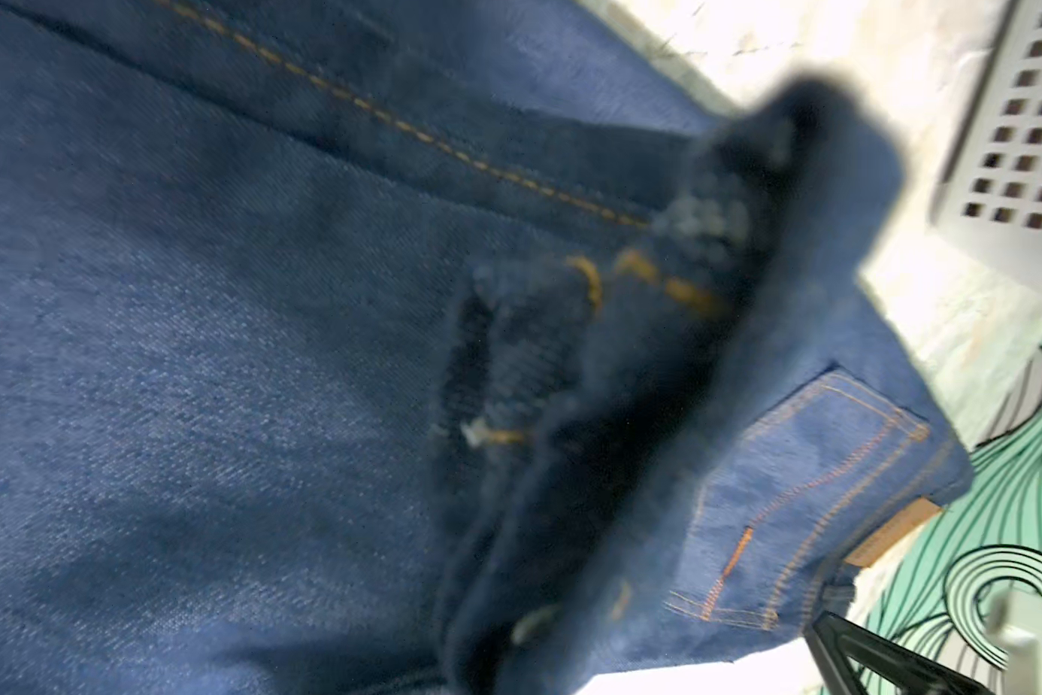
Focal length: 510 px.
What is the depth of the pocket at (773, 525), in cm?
27.2
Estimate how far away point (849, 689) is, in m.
0.302
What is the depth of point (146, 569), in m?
0.122
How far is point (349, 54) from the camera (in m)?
0.102
